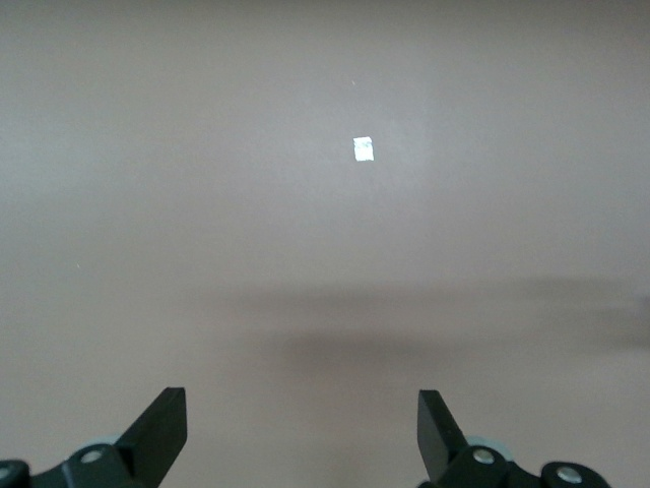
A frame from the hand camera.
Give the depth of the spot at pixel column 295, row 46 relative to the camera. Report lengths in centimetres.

about 55.1 centimetres

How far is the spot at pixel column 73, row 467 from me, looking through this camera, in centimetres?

about 10.0 centimetres

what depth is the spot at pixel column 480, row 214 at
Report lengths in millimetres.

about 566 millimetres

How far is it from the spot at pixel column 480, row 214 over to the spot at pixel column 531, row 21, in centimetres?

about 26.6 centimetres

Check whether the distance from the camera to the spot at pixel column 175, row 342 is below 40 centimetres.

nope

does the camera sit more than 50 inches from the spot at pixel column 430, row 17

nope

